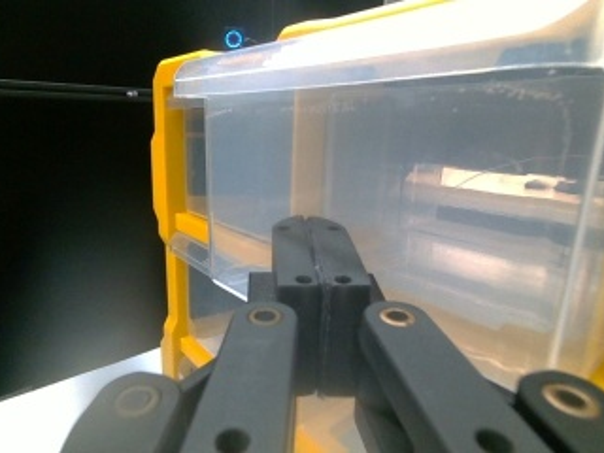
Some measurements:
Prompt: What's the camera depth reading for the spot at (x=150, y=306)?
Response: I'd say 128.3 centimeters.

Prompt: What's the camera depth reading for the spot at (x=176, y=21)?
Response: I'd say 121.3 centimeters.

Prompt: What's the camera depth reading for the spot at (x=65, y=195)?
Response: I'd say 106.6 centimeters.

Prompt: What's the camera depth reading for the spot at (x=185, y=212)?
Response: I'd say 27.8 centimeters.

Prompt: What's the camera depth reading for the spot at (x=17, y=174)?
Response: I'd say 98.2 centimeters.

Prompt: What's the camera depth reading for the spot at (x=323, y=365)?
Response: I'd say 8.7 centimeters.

